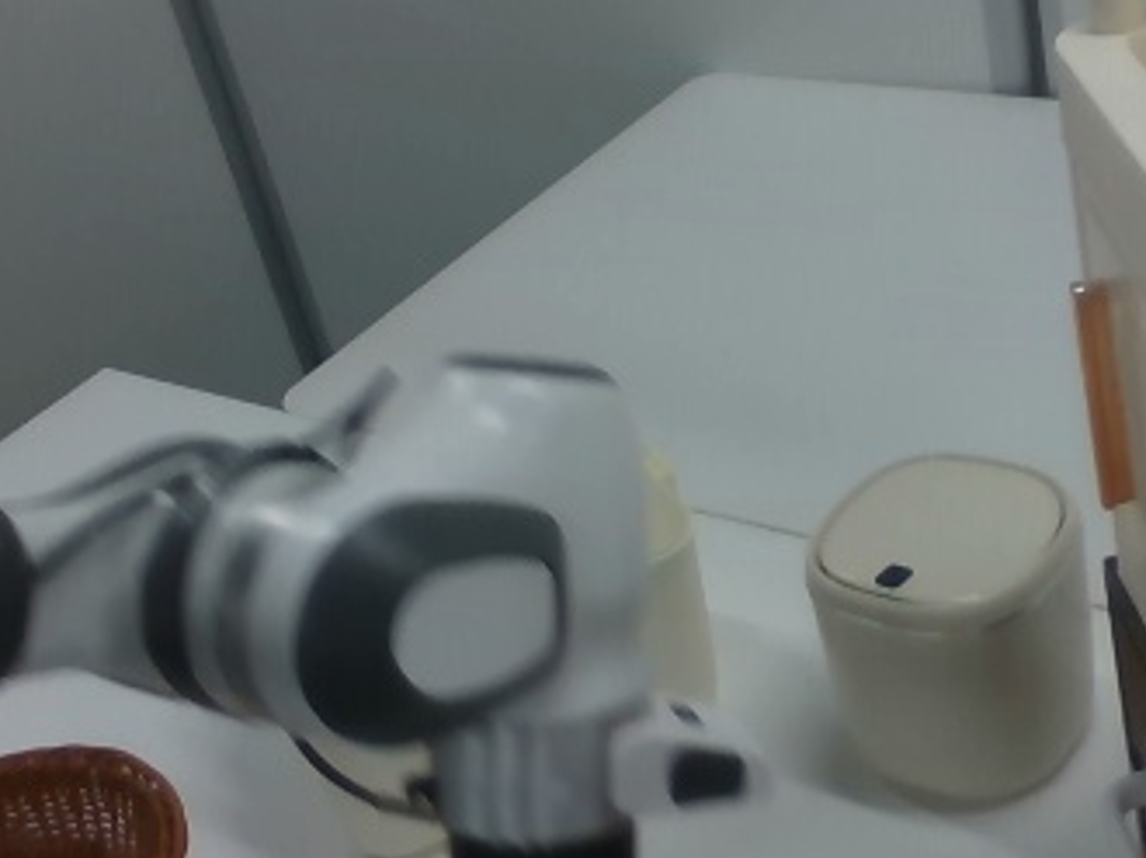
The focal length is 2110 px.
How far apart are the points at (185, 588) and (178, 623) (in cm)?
1.3
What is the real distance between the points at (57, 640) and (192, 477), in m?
0.074
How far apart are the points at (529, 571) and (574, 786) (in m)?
0.097
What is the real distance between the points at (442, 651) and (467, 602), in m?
0.018
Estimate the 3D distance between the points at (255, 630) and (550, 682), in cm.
12.2
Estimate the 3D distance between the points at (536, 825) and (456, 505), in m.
0.136
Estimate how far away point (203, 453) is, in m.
0.765
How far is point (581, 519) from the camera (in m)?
0.761
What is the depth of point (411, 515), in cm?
70.1
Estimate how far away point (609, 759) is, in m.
0.784
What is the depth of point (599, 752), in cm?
78.0
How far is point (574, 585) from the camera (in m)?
0.762
